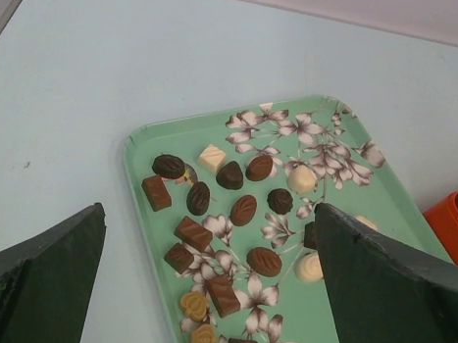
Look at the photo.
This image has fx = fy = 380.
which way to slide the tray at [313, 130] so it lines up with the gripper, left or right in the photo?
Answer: left
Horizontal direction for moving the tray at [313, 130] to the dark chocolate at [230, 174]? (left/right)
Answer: left
